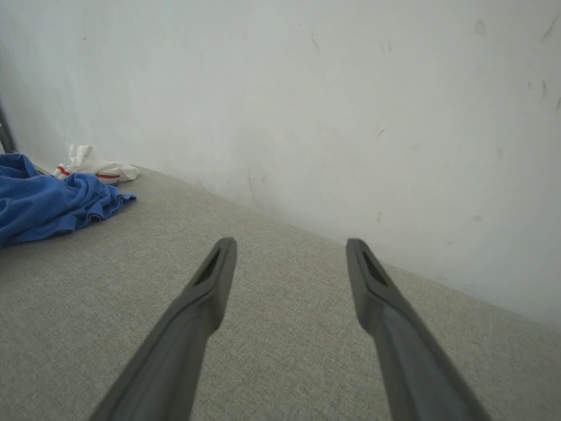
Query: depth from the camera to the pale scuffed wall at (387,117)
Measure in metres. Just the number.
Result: 0.382
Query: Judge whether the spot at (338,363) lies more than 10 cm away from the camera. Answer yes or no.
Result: yes
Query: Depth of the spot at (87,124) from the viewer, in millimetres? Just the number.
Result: 890
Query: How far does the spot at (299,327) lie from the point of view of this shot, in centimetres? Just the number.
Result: 24.2
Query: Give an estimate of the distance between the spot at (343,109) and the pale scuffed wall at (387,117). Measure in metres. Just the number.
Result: 0.065
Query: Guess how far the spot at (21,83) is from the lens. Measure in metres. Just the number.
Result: 1.087
